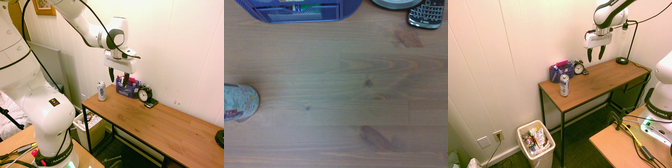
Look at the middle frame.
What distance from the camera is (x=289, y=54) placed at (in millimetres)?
376

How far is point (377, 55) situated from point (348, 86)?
7.5 centimetres

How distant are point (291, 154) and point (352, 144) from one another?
10.8cm

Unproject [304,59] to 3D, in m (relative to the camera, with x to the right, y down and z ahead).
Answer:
(-0.056, -0.040, 0.376)

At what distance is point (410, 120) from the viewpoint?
0.370 metres

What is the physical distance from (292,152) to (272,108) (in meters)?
0.084

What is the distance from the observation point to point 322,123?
37.1cm

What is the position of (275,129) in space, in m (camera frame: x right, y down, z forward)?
(-0.105, 0.082, 0.371)

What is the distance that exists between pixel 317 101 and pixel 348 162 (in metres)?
0.118

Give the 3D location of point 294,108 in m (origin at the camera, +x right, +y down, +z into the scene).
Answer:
(-0.074, 0.046, 0.372)

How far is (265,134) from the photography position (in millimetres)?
371

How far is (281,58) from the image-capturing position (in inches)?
14.80

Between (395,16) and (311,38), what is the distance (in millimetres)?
154

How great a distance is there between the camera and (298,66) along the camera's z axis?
37.5 cm

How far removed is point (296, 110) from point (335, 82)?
84 millimetres

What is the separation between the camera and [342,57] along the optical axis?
37.5 centimetres

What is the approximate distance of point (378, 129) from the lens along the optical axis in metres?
0.370

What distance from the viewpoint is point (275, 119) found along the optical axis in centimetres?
37.2
